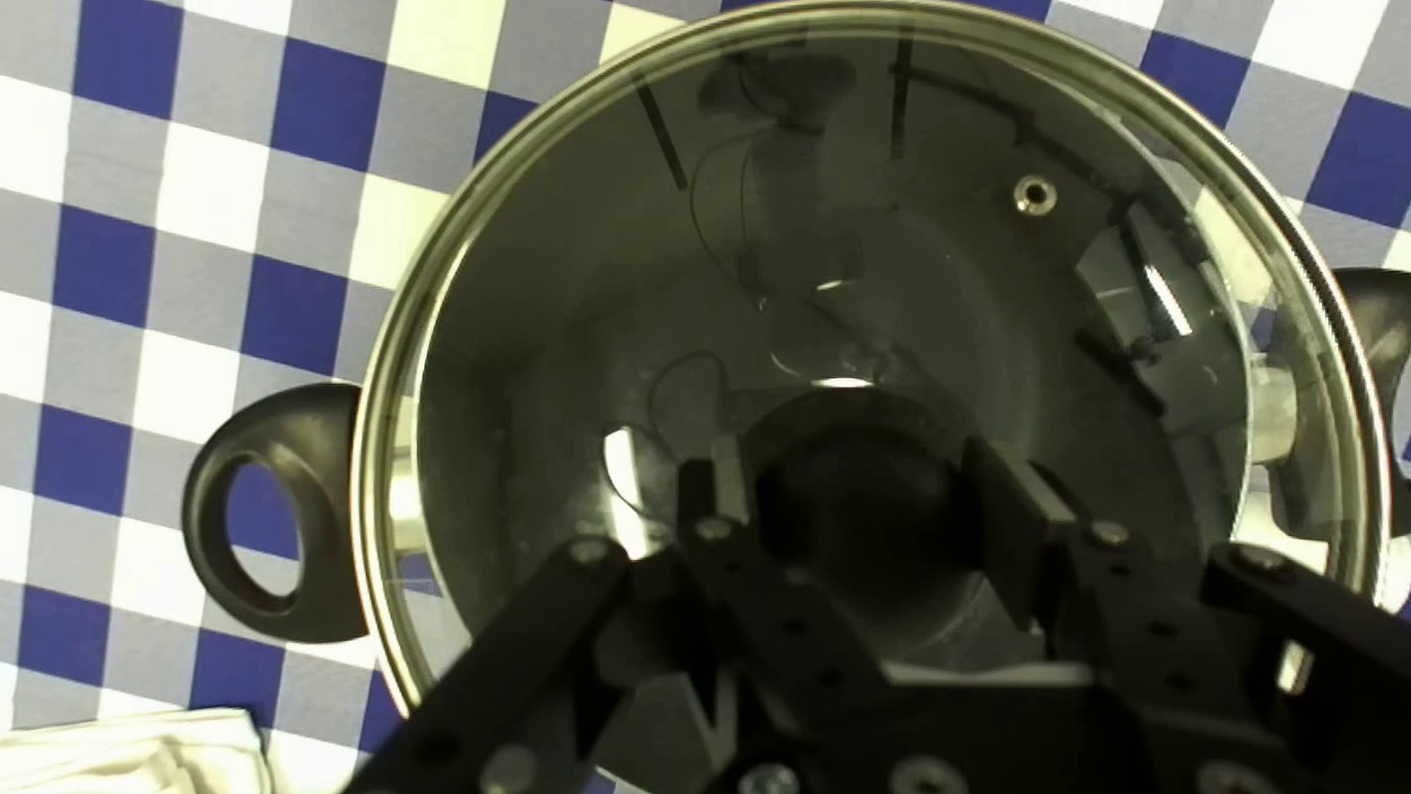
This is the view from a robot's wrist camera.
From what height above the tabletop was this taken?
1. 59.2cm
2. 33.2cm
2
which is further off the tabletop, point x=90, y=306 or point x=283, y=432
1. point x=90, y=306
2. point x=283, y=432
2
